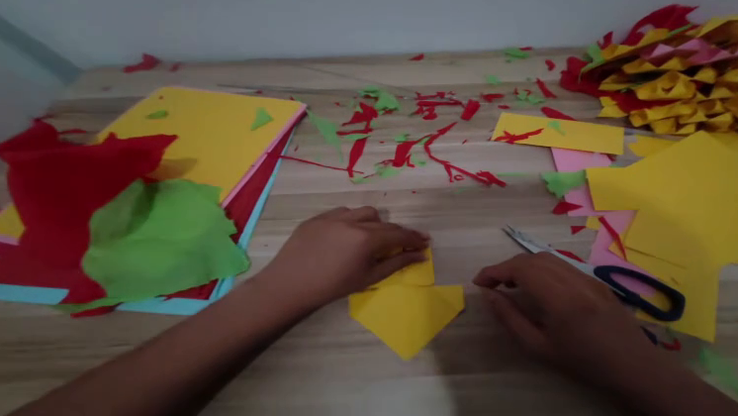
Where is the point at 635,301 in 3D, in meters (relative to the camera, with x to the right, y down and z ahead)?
(0.226, 0.107, 0.222)

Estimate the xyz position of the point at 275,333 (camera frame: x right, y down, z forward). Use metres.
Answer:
(-0.064, 0.120, 0.237)

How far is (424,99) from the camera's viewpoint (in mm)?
410

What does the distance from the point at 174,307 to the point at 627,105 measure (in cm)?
57.0

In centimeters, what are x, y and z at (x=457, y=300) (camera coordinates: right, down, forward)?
(7.7, 10.8, 25.8)

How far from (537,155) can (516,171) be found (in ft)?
0.132

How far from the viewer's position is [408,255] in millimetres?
277

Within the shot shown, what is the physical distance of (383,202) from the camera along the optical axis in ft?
1.099

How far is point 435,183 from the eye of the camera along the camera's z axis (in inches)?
13.14

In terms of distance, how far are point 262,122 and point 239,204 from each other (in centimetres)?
14.9

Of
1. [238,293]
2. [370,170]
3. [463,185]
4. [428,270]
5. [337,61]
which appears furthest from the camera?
[337,61]

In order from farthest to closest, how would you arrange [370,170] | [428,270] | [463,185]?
[370,170] > [463,185] > [428,270]

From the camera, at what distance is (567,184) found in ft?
0.975

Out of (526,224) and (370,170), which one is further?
(370,170)

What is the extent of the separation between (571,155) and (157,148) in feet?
1.512

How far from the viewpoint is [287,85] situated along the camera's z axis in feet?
1.541

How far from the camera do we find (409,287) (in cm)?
27.3

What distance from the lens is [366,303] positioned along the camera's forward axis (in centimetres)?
27.5

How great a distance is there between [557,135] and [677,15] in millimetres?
296

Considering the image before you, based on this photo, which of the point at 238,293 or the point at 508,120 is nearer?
the point at 238,293

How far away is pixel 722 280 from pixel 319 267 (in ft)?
1.142

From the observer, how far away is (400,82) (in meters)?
0.436
